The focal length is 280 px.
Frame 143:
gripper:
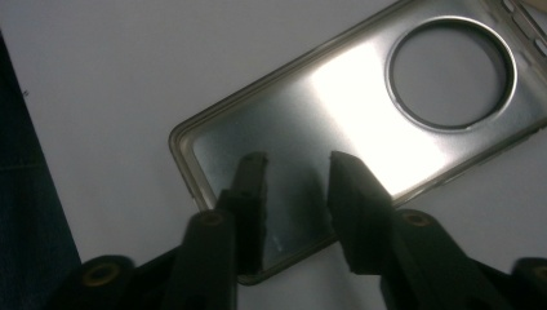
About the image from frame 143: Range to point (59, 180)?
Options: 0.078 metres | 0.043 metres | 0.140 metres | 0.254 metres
0.140 metres
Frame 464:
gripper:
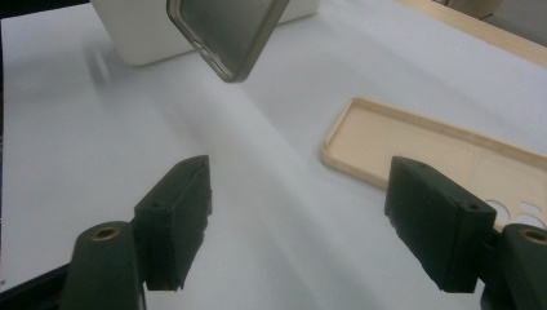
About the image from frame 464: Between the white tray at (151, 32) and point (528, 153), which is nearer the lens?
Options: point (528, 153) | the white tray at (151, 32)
point (528, 153)
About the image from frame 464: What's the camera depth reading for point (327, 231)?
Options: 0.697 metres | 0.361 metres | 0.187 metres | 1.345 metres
0.187 metres
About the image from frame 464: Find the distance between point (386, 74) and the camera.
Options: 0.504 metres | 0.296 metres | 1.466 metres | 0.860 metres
0.296 metres
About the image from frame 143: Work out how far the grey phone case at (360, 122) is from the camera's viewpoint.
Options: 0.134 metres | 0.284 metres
0.134 metres
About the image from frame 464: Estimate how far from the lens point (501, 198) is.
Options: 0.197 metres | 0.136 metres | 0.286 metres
0.197 metres
